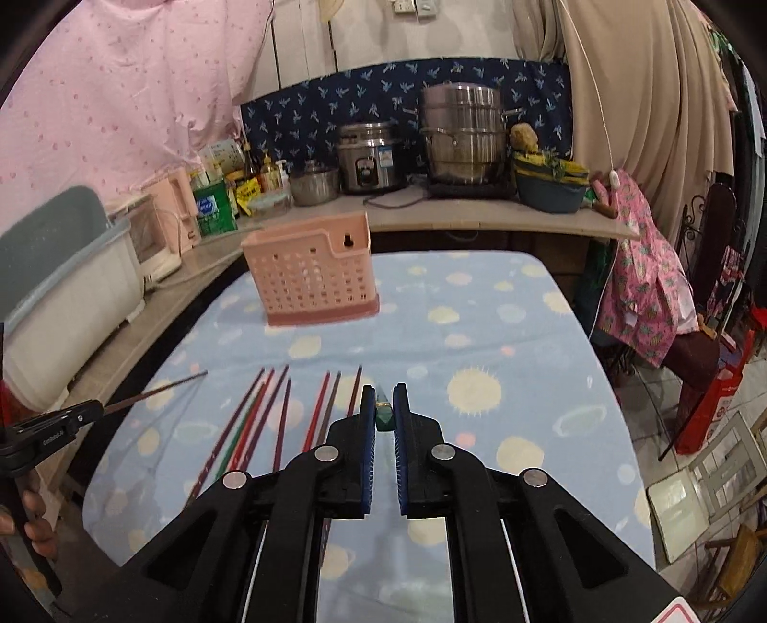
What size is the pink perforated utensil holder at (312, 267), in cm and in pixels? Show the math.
True size ≈ 16.1 cm
Edges: (302, 220), (317, 323)
Apparent size = sqrt((317 - 302)^2 + (323 - 220)^2) = 104 px
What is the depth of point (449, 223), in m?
0.67
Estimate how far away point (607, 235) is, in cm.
60.5
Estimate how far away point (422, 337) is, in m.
0.40
